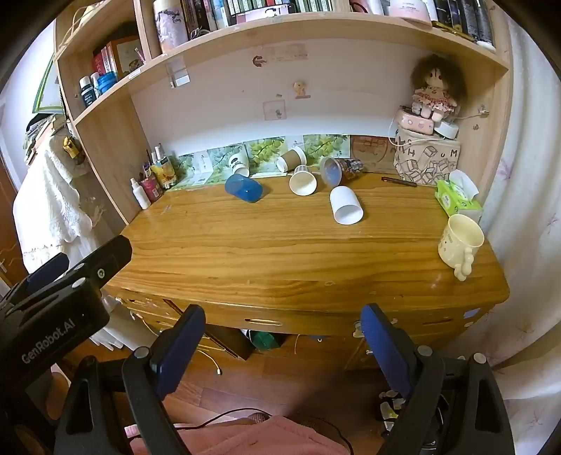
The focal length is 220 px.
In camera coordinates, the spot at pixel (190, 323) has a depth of 95 millimetres.
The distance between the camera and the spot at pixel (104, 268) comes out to 84 millimetres.
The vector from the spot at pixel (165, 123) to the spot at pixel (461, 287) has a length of 1039 millimetres.
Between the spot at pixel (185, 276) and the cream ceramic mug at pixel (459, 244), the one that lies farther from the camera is the spot at pixel (185, 276).
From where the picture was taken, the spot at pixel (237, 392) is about 858 millimetres away.
